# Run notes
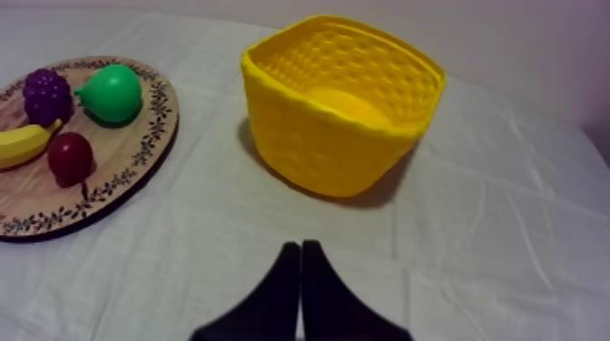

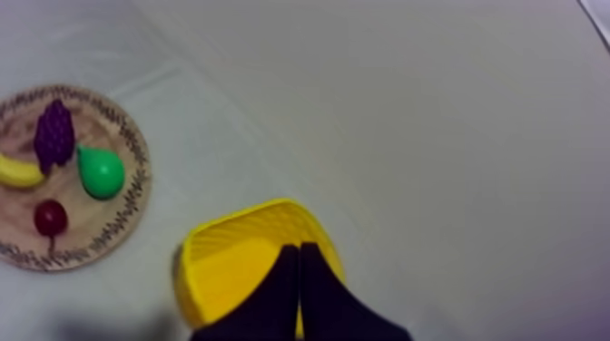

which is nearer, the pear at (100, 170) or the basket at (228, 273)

pear

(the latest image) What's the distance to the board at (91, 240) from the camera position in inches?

14.9

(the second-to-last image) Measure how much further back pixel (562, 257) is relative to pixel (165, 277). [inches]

4.0

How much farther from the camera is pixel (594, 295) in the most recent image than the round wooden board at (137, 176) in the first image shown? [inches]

8.4

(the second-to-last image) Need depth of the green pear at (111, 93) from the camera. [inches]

12.5

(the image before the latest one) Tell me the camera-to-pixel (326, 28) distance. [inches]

16.1

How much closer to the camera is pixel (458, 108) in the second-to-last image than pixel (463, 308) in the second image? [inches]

5.4

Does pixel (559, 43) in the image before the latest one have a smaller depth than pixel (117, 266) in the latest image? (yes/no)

No

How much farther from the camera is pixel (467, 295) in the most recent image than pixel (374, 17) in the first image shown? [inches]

3.5

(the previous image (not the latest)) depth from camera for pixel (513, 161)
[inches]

18.2

